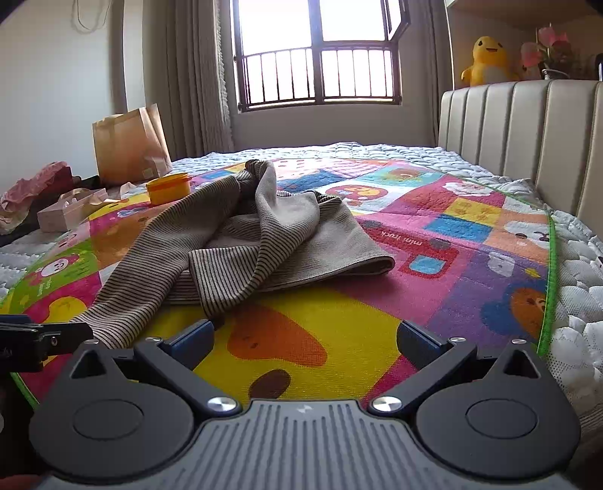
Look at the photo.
Could you check if point (340, 284) is closer to the camera than 10 centimeters? Write 1 for yes and 0 for no.

0

Checking: how far is the bare mat at pixel (433, 241) from my camera right now, in centimeters?

About 33 centimeters from the camera.

depth of point (251, 278)
I need it in centimeters.

Looks like 24 centimeters.

Say the depth of point (313, 91). I need it in centimeters.

The depth is 210 centimeters.

